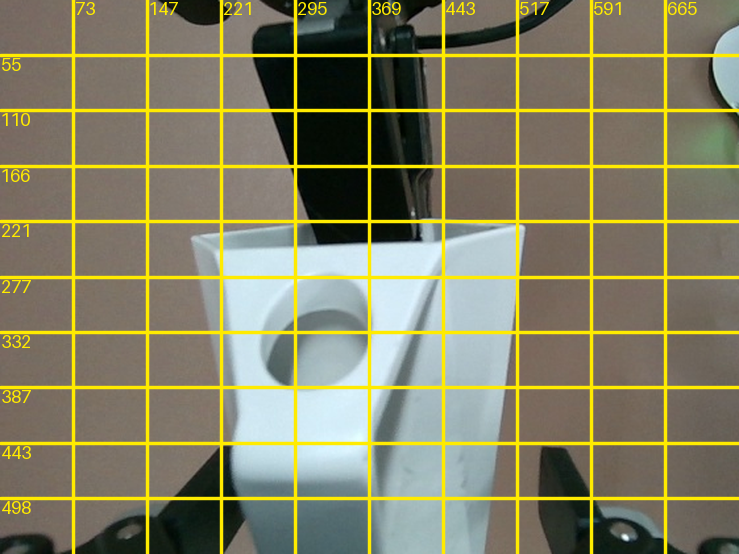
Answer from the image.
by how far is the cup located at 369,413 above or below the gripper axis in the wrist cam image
4.3 cm up in the tool frame.
